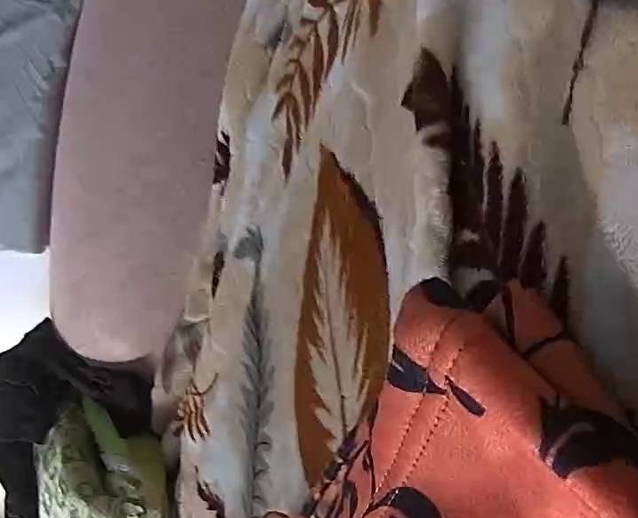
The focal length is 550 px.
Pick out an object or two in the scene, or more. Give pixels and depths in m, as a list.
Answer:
- garment (469,480): 0.114 m

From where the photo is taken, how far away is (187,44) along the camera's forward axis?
16.88 inches

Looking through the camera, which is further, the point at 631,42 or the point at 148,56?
the point at 148,56

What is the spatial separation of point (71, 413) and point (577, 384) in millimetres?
723

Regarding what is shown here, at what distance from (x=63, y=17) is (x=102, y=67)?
0.362 ft

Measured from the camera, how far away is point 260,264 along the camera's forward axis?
0.37 m

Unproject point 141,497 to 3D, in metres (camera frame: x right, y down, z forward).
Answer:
(-0.207, 0.252, 0.550)

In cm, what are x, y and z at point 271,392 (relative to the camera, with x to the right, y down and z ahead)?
(-3.0, 8.2, 33.4)

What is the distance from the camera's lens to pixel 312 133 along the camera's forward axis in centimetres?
30.9

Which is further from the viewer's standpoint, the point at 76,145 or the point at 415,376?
the point at 76,145

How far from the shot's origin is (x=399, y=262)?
0.21 meters

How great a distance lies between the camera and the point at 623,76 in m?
0.12

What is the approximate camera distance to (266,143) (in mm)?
381

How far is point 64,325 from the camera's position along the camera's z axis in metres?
0.62

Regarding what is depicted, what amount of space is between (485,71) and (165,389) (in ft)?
1.70

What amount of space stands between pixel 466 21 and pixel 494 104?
3.9 centimetres

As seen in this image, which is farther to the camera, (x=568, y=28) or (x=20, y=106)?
(x=20, y=106)

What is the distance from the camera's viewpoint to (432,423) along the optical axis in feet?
0.41
